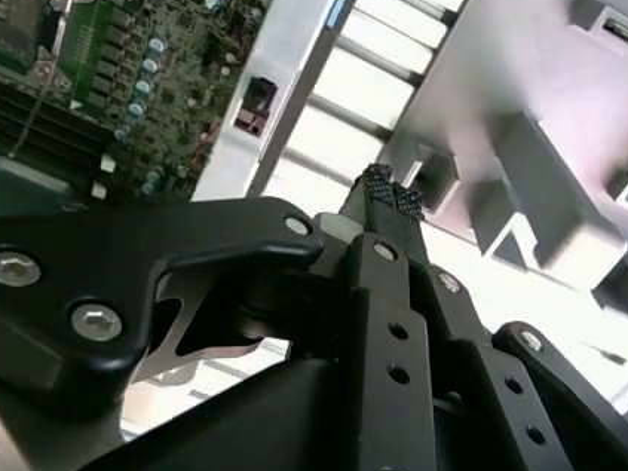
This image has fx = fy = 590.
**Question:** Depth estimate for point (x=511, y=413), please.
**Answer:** roughly 3.3 in

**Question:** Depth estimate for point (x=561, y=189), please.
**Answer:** roughly 10.7 in

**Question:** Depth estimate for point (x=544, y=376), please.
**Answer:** roughly 4.2 in

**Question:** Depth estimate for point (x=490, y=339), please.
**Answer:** roughly 4.5 in

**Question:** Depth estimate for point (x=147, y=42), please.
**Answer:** roughly 13.3 in

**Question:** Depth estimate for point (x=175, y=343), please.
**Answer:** roughly 4.0 in

